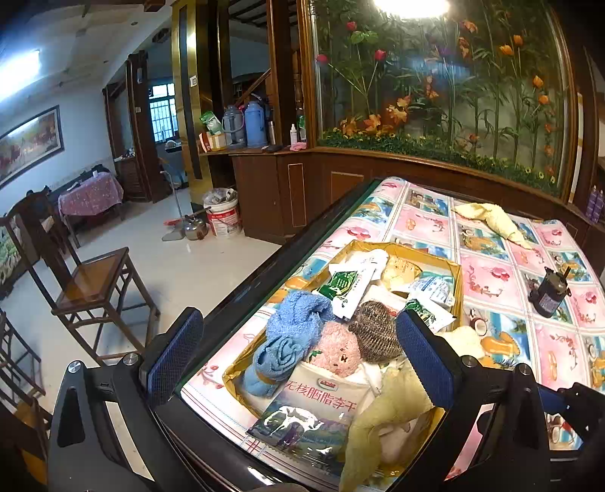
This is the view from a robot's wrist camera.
Which lies at the greater depth: the point at (247, 367) or the point at (294, 447)? Reply in plain English.
The point at (247, 367) sits farther back.
Compute the depth of the point at (317, 305) in camera coordinates. Use m. Reply in plain English.
Looks like 0.238 m.
What is the depth value of the point at (258, 239), in m? Reply in plain English.
Looks like 1.926 m.
